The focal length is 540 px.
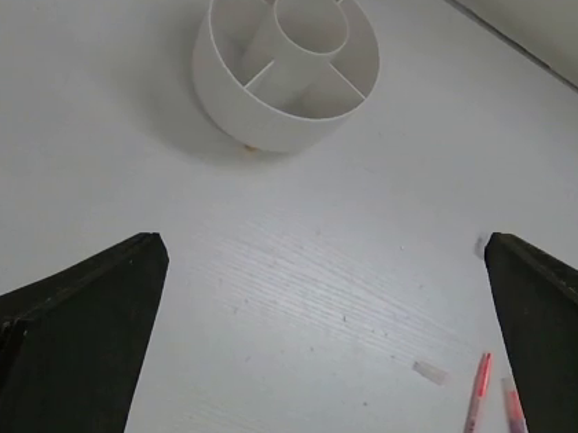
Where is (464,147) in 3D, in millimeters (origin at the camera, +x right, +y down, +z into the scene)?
(197, -77, 585)

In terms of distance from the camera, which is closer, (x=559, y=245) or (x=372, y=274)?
(x=372, y=274)

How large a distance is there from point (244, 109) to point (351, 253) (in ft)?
0.564

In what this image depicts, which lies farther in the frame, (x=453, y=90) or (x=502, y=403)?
(x=453, y=90)

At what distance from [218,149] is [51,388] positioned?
1.280 feet

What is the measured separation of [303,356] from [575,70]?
1.794ft

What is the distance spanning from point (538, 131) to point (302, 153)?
0.329 meters

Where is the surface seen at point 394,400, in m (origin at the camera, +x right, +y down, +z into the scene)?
(0.093, 0.162, 0.475)

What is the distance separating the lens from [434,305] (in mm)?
515

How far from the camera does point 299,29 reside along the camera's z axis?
0.433m

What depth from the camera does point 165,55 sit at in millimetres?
485

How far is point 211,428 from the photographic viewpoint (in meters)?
0.418

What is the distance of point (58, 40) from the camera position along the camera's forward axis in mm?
455

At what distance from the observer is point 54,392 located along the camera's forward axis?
10.1 cm

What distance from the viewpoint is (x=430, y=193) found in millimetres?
550

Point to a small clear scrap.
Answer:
(431,371)

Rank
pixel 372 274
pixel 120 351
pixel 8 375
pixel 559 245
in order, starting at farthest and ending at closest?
1. pixel 559 245
2. pixel 372 274
3. pixel 120 351
4. pixel 8 375

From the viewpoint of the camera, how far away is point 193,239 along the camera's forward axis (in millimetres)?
451
